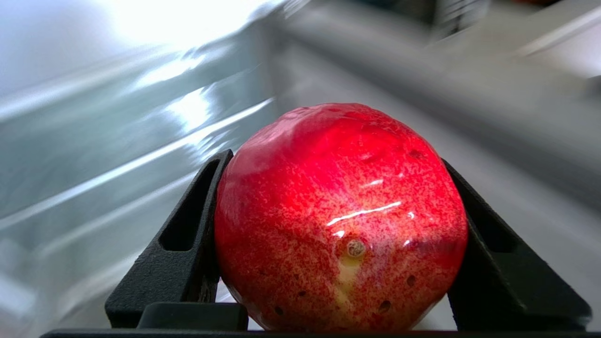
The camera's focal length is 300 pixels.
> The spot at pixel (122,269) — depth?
527 millimetres
